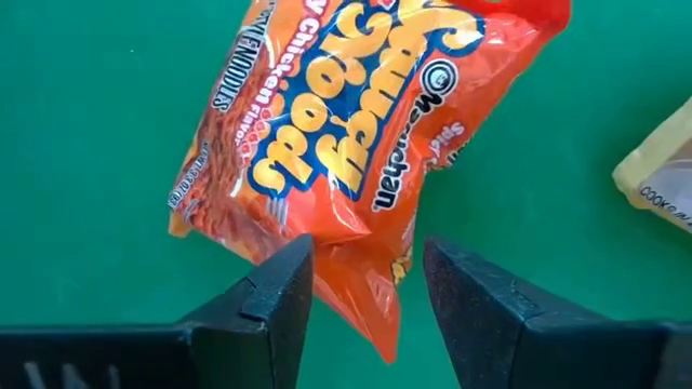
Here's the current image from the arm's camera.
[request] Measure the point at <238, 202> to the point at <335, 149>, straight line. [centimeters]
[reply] 4.1 centimeters
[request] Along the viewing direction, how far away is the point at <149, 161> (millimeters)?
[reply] 188 millimeters
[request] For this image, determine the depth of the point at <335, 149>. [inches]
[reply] 4.6 inches
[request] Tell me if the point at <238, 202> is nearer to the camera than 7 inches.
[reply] yes
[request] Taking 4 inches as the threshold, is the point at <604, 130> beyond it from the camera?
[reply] yes
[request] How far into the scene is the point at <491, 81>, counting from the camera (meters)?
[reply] 0.106 meters
